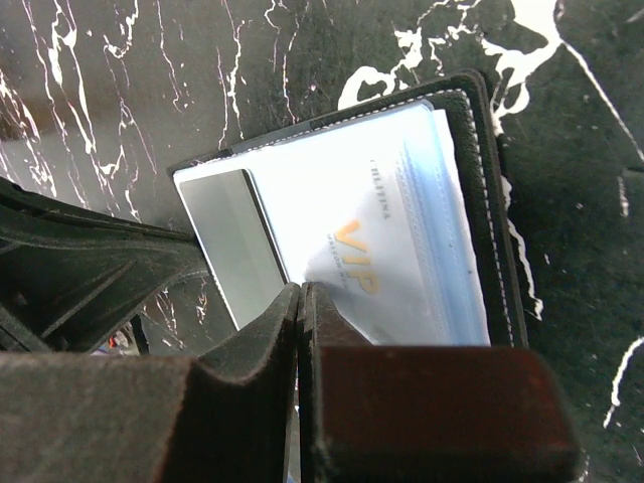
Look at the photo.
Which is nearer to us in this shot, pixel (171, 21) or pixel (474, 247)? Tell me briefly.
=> Pixel (171, 21) and pixel (474, 247) differ in depth, and the closer of them is pixel (474, 247).
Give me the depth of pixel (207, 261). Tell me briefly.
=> Pixel (207, 261) is at a depth of 20.5 centimeters.
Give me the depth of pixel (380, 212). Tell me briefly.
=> Seen from the camera, pixel (380, 212) lies at a depth of 12.1 centimeters.
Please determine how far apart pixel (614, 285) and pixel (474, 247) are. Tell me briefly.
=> From pixel (614, 285) to pixel (474, 247) it is 3.5 centimeters.
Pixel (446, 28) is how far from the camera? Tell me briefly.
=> Pixel (446, 28) has a depth from the camera of 9.8 centimeters.
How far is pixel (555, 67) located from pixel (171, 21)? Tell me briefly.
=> The 3D distance between pixel (555, 67) and pixel (171, 21) comes to 14.2 centimeters.
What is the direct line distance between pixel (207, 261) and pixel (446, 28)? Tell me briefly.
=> Between pixel (207, 261) and pixel (446, 28), the distance is 15.3 centimeters.
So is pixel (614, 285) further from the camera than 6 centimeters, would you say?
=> yep
